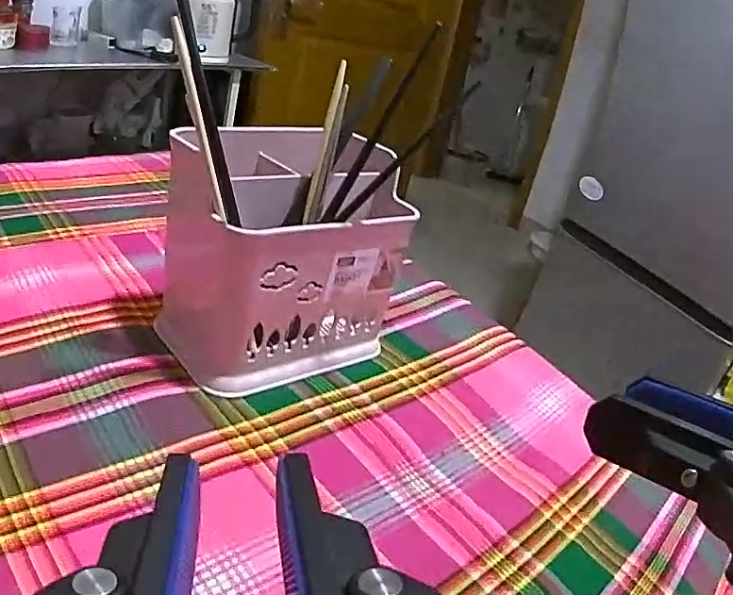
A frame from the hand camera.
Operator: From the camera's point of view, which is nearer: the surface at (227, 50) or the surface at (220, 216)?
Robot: surface at (220, 216)
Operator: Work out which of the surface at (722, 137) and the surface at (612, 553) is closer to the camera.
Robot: surface at (612, 553)
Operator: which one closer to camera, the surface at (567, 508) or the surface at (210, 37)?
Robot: surface at (567, 508)
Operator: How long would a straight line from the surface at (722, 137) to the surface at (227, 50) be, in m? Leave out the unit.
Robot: 1.188
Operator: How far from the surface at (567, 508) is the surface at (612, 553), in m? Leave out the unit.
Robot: 0.043
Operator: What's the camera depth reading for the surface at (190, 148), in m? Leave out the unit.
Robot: 0.309
